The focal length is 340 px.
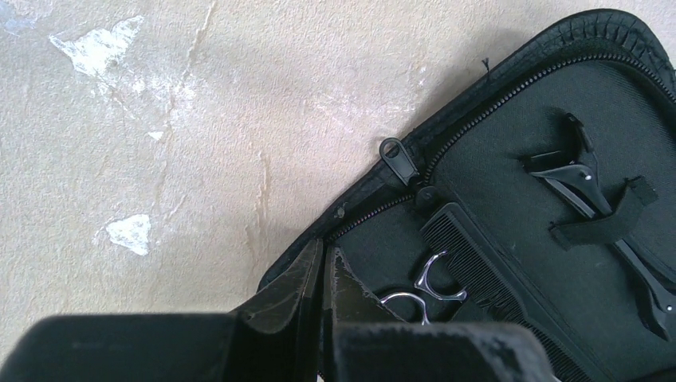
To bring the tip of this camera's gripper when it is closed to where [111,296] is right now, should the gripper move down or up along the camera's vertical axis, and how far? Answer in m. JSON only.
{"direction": "down", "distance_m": 0.019}

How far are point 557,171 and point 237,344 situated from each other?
16.4 cm

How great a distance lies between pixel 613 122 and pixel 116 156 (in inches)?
8.60

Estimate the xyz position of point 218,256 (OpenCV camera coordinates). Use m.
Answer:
(-0.054, 0.027, 0.147)

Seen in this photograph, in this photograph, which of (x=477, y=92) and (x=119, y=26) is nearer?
(x=119, y=26)

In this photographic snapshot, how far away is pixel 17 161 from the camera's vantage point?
0.406 feet

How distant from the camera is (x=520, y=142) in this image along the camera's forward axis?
0.159 m

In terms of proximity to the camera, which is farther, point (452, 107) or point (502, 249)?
point (502, 249)

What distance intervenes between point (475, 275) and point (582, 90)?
0.325 ft

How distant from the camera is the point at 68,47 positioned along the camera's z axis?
118 mm

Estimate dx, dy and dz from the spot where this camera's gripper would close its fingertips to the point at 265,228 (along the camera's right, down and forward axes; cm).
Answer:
(-2.6, -1.0, 0.0)

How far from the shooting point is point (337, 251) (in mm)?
128

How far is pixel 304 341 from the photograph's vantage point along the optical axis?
77mm

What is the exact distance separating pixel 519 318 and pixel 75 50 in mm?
223

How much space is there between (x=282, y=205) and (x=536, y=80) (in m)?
0.120

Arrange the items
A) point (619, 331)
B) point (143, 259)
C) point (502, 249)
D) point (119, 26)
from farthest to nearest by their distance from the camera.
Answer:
point (619, 331) > point (502, 249) > point (143, 259) > point (119, 26)

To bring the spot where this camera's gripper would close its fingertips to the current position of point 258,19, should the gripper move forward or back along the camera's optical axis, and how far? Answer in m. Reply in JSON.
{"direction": "back", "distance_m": 0.020}

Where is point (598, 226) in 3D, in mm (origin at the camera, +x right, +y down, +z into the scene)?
(124, 16, 165)

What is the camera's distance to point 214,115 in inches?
5.25

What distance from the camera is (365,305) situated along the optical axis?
3.16 inches

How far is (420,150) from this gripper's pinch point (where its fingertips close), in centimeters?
6.1

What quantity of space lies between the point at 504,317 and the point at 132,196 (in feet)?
0.592

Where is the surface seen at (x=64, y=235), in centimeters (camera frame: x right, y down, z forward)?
(-11.0, 1.6, 13.3)

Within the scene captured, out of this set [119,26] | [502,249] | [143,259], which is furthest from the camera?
[502,249]

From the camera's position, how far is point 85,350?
31 millimetres

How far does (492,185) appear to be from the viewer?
0.529 feet
